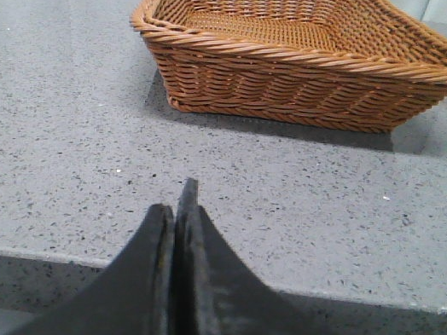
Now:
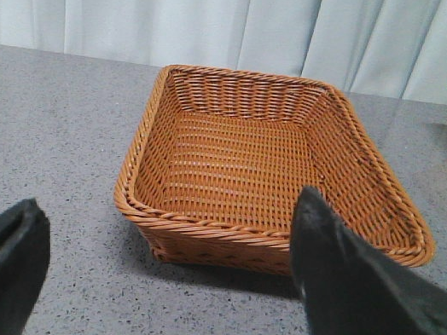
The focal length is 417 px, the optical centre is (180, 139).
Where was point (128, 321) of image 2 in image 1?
[148, 149]
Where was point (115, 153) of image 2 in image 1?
[125, 38]
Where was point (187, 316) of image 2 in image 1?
[212, 149]
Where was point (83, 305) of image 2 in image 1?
[97, 136]
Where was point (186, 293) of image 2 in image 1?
[210, 134]
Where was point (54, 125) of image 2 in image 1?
[58, 17]
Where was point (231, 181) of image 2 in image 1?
hidden
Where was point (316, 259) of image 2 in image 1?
on the gripper
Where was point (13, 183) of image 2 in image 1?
[16, 51]
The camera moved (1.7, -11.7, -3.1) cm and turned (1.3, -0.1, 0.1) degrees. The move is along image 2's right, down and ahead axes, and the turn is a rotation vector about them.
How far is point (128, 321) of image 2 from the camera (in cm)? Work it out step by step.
Match in image 1: (148, 149)
Lens distortion: small
Without the rotation = (148, 149) rotated by (-1.3, 0.1, -0.1) degrees = (149, 159)
Disparity in y = 159 − 321 = -162 px
Pixels from centre = 159 − 139 = 20 px
Depth = (focal length × move down − pixels from centre × move ahead) ÷ disparity = (417 × (-11.7) − 20 × (-3.1)) ÷ (-162) = (-4878.9 − (-62)) ÷ (-162) = -4816.9 ÷ (-162) = 29.7 cm
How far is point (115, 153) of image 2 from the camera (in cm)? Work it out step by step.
Match in image 1: (125, 38)
Lens distortion: small
Without the rotation = (125, 38) rotated by (-1.3, 0.1, -0.1) degrees = (126, 48)
Disparity in y = 48 − 153 = -105 px
Pixels from centre = 48 − 139 = -91 px
Depth = (focal length × move down − pixels from centre × move ahead) ÷ disparity = (417 × (-11.7) − (-91) × (-3.1)) ÷ (-105) = (-4878.9 − 282.1) ÷ (-105) = -5161 ÷ (-105) = 49.2 cm
